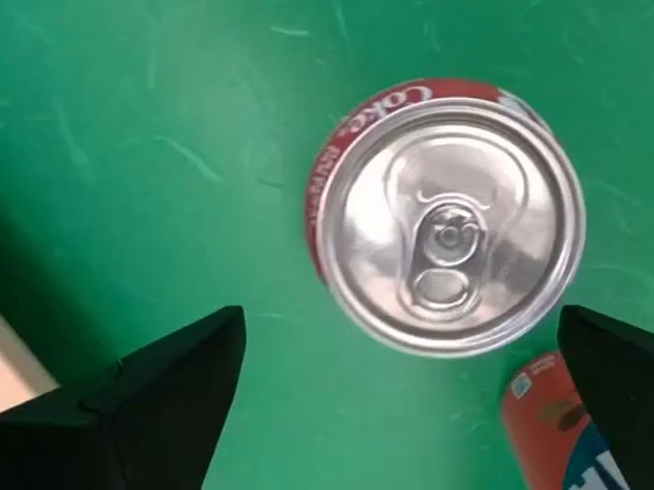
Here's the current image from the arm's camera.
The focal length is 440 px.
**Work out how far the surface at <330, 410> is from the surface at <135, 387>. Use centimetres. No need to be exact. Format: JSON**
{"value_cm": 20}

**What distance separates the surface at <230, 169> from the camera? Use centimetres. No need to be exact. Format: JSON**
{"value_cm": 24}

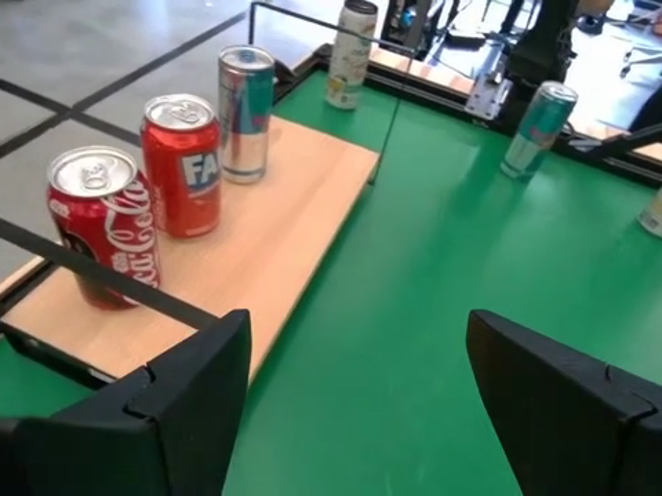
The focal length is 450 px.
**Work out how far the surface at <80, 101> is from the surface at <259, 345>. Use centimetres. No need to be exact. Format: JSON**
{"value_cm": 226}

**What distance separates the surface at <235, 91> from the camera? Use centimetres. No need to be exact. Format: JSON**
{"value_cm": 42}

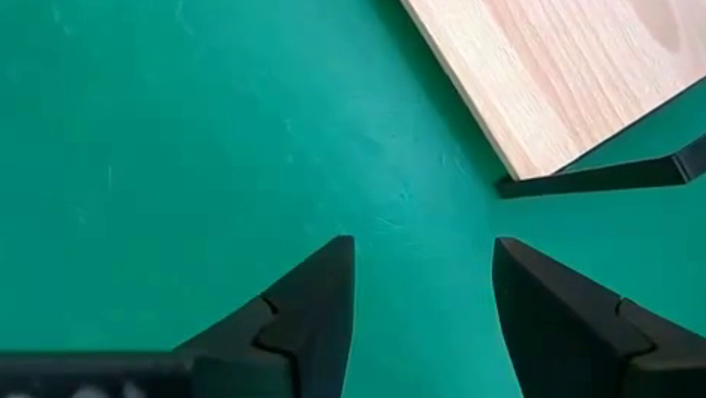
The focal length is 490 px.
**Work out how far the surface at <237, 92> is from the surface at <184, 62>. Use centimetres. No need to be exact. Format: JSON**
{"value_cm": 4}

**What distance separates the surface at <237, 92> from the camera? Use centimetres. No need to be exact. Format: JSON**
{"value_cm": 33}

